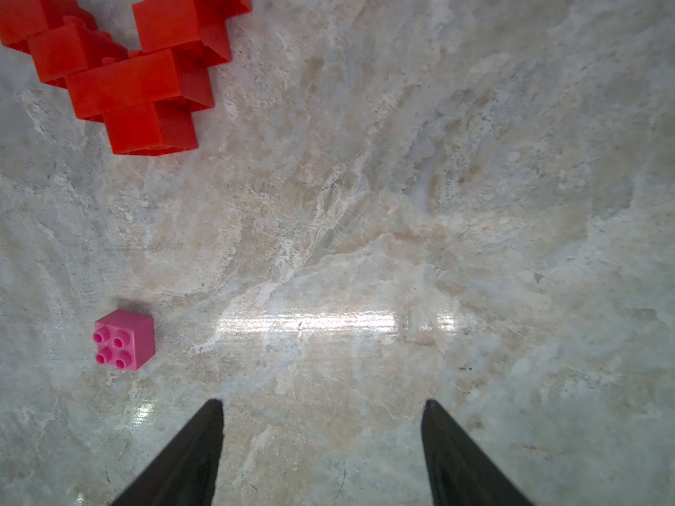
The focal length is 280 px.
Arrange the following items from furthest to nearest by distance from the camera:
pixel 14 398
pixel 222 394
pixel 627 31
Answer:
pixel 14 398, pixel 222 394, pixel 627 31

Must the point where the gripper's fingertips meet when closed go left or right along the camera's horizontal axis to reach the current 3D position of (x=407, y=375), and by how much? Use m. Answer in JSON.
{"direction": "right", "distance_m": 0.050}

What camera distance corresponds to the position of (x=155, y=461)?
6.7 cm

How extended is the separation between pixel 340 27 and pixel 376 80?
0.031 m

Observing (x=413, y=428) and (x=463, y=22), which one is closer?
(x=463, y=22)

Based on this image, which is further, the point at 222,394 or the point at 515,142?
the point at 222,394

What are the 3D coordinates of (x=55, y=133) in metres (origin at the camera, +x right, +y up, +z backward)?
(-0.190, 0.075, -0.184)

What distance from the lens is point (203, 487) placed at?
0.079 metres

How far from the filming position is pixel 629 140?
0.145m

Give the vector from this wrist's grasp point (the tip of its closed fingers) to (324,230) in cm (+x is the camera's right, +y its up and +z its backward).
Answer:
(-0.6, 6.4, -8.1)

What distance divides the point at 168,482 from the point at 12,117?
0.259 metres

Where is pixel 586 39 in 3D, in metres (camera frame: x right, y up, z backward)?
(0.116, 0.093, -0.137)

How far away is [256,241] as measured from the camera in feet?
0.603

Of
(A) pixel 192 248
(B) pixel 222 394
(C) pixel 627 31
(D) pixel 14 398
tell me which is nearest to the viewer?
(C) pixel 627 31

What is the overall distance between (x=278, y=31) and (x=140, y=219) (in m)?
0.143

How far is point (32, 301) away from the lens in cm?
22.3

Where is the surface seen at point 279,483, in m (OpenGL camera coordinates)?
(-0.049, -0.180, -0.235)

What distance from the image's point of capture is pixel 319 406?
21.0cm

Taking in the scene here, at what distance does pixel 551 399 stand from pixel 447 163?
6.06 inches

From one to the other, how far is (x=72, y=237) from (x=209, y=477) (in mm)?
212

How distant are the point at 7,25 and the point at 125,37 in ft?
0.168

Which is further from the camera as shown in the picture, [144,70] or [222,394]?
[222,394]

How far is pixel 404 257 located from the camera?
174mm

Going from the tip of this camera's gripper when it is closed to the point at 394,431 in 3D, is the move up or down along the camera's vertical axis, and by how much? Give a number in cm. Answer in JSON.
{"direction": "down", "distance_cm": 7.0}

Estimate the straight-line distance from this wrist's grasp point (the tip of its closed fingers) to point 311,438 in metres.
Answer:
0.150

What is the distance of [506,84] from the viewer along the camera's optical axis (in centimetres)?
14.5

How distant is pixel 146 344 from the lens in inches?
8.17
